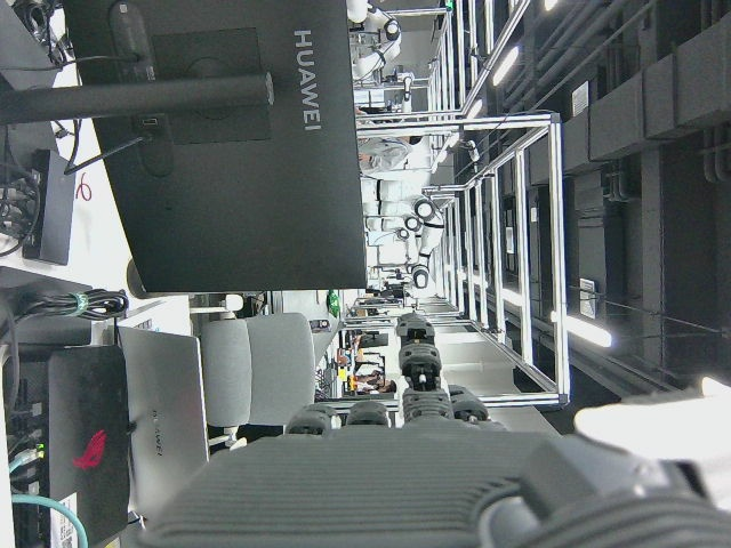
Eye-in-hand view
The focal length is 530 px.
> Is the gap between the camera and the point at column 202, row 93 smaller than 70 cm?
yep
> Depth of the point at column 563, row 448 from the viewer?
about 7.4 cm
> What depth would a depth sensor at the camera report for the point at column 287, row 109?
about 61.4 cm
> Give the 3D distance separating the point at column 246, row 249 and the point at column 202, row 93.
about 21.9 cm
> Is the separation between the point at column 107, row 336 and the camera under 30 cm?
nope
